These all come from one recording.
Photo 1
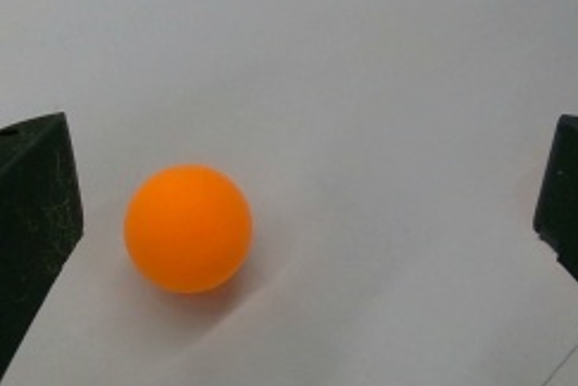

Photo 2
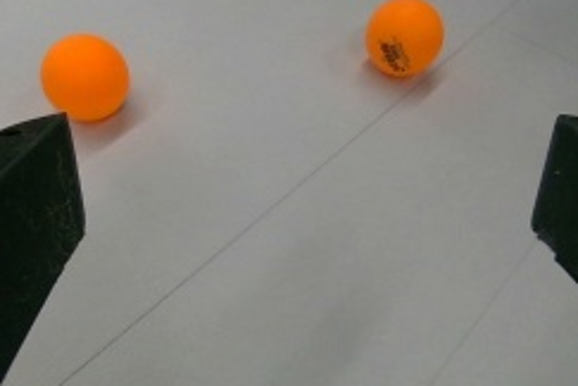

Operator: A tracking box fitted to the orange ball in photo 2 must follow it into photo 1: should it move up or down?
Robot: Down.
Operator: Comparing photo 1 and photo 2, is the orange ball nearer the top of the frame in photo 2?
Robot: Yes.
